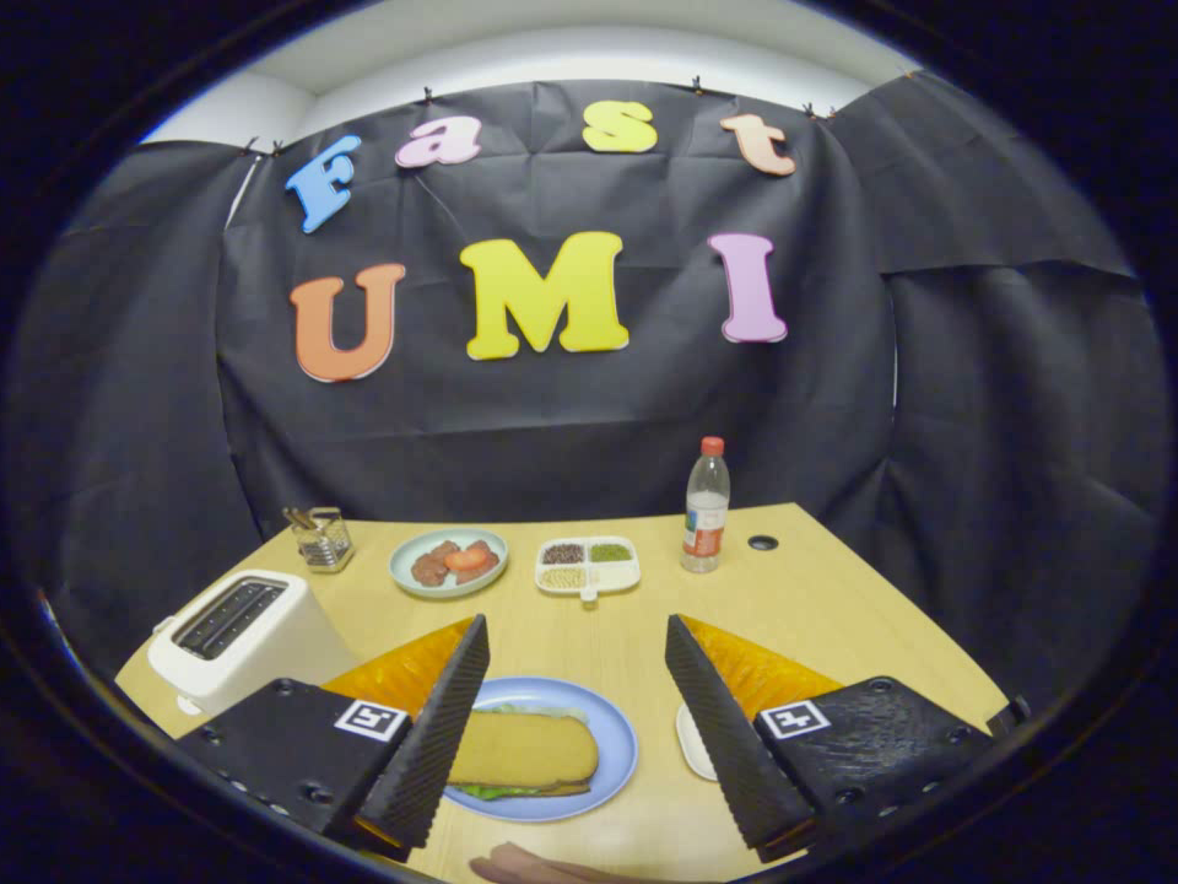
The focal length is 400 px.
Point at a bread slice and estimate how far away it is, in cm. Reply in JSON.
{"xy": [528, 740], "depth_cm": 25.9}
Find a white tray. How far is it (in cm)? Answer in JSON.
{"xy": [605, 575], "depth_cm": 55.6}
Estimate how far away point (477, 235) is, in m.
0.75
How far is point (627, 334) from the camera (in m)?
0.83
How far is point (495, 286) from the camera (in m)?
0.79
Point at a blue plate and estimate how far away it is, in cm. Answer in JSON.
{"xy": [528, 691], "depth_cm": 31.7}
